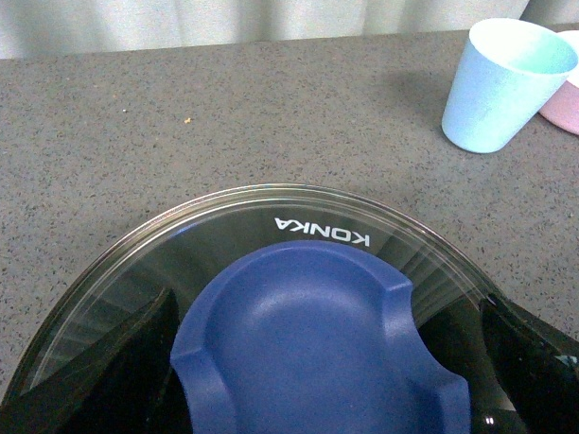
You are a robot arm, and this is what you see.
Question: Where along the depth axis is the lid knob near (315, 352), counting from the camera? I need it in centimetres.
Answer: Maybe 8.1 centimetres.

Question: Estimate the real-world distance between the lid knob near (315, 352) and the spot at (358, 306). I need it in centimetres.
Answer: The distance is about 1.4 centimetres.

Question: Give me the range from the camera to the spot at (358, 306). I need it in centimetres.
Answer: I'd estimate 8.5 centimetres.

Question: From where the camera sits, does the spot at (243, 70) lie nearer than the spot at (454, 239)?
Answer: No

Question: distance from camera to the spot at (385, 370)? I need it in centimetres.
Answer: The spot at (385, 370) sits about 7.8 centimetres away.

